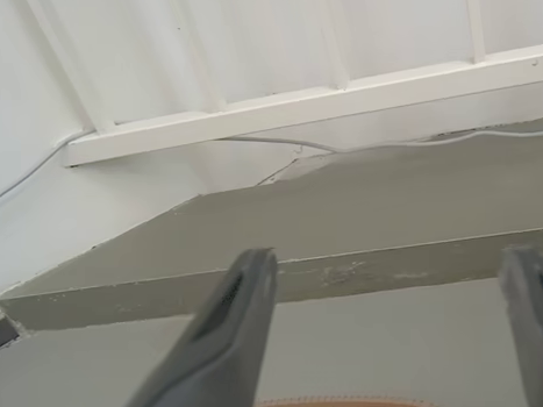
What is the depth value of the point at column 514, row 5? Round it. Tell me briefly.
Depth: 92 cm.

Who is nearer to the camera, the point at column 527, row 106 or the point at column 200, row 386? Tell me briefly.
The point at column 200, row 386, it seems.

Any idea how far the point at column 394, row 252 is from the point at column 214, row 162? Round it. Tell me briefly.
Somewhere around 46 cm.

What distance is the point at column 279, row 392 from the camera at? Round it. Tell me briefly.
72 cm from the camera.

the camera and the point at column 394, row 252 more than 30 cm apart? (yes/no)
yes

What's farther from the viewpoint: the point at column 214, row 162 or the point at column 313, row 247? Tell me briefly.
The point at column 214, row 162, it's more distant.

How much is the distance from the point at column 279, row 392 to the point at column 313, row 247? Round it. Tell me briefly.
About 22 cm apart.

